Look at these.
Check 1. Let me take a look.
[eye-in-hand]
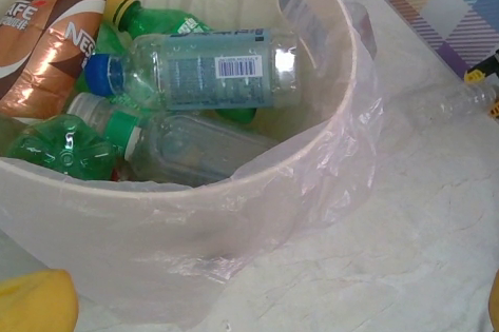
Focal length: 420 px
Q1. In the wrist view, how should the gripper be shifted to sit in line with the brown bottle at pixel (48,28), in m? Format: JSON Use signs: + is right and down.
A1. {"right_m": -0.152, "down_m": -0.017}

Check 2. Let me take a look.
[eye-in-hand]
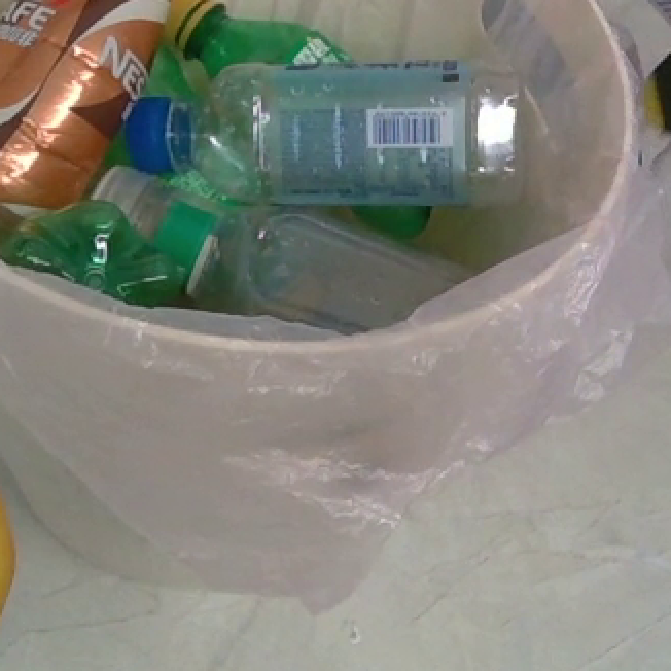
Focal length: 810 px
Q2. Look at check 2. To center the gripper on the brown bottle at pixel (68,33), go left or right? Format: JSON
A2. {"value": "left"}

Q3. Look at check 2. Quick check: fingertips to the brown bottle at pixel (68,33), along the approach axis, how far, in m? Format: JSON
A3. {"value_m": 0.226}

